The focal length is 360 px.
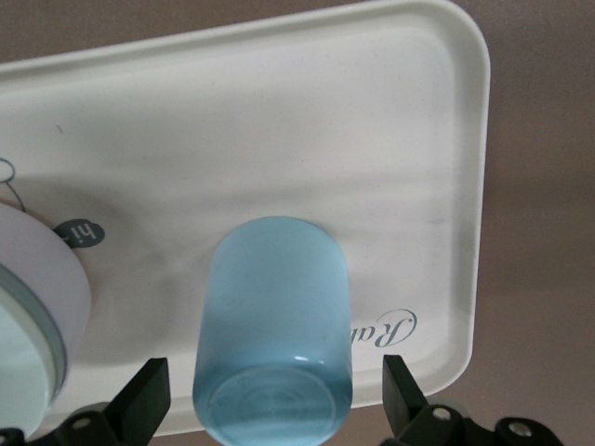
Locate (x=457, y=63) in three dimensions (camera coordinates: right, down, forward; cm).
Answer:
(6.8, -7.0, 15.3)

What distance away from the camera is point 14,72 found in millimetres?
147

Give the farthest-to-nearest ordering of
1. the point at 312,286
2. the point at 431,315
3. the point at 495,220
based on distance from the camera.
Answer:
the point at 431,315, the point at 495,220, the point at 312,286

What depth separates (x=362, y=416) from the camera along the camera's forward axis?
0.248 meters

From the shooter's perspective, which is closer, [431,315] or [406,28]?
[406,28]

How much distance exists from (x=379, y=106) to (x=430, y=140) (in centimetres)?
3.0

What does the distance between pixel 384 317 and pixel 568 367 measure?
0.455 ft

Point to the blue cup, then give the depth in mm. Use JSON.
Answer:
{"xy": [274, 325], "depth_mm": 123}

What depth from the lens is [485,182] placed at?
0.181 meters

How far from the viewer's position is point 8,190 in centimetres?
16.9

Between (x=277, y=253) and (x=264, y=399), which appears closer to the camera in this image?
(x=264, y=399)

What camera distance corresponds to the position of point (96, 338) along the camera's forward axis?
0.679 ft

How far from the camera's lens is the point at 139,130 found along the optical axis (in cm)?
16.1

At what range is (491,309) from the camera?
21.5 centimetres

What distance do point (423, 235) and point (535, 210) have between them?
0.060 m

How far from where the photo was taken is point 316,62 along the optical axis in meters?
0.152

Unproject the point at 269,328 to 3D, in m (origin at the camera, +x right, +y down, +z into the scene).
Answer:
(-0.011, 0.034, 0.122)

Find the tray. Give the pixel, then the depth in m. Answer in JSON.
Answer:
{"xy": [445, 140], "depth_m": 0.168}

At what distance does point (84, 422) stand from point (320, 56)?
0.154 metres
